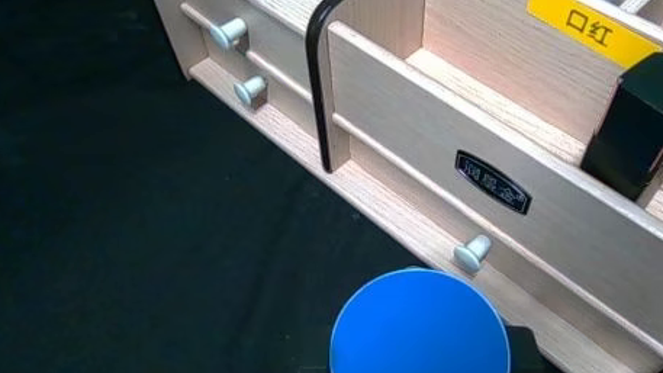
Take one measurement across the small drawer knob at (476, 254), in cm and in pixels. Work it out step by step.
True size ~ 1.4 cm
Edges: (459, 263), (490, 247)
Size in the image = sqrt((490 - 459)**2 + (263 - 247)**2) = 35 px
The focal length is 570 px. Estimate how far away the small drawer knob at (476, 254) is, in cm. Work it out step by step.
Depth = focal length * true size / size in the image = 570 * 1.4 / 35 = 22.8 cm
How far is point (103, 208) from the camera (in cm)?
26.3
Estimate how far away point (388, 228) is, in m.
0.254
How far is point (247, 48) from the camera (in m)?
0.263
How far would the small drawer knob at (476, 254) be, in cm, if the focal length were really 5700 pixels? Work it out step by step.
Depth = focal length * true size / size in the image = 5700 * 1.4 / 35 = 228.0 cm
